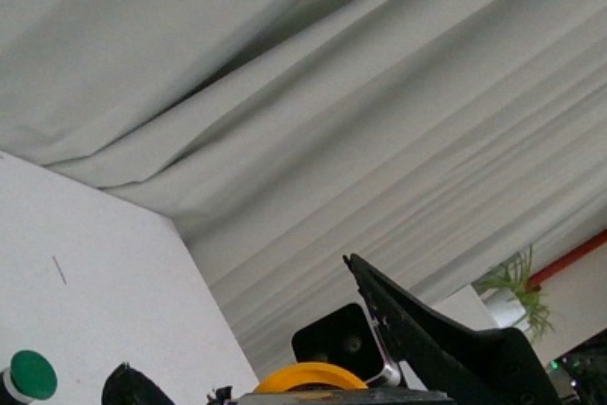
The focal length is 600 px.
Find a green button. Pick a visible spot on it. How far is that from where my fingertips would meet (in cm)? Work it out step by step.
Where the fingertips would meet: pixel (330, 402), depth ≈ 10.2 cm
Green button: pixel (32, 374), depth ≈ 40.4 cm
Forward = object depth - fingertip depth = 40.4 - 10.2 = 30.2 cm
Right of the fingertips ≈ -17.4 cm
Down from the fingertips ≈ 4.5 cm
Straight-line distance = sqrt(forward^2 + right^2 + down^2) = sqrt(30.2^2 + (-17.4)^2 + 4.5^2) = 35.1 cm
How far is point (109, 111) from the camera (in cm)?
69.3
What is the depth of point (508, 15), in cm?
89.0
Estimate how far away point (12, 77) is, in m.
0.58
